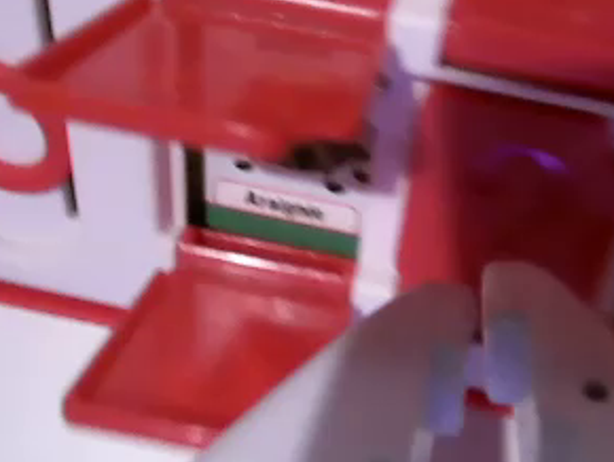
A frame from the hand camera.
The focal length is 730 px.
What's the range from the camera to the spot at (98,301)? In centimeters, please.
approximately 12.0 cm
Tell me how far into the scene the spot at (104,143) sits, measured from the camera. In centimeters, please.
approximately 10.1 cm
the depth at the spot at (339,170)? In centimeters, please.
approximately 10.3 cm
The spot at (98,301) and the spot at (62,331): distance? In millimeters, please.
approximately 15 mm
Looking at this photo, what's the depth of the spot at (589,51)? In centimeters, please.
approximately 7.7 cm
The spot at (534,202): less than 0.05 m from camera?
no
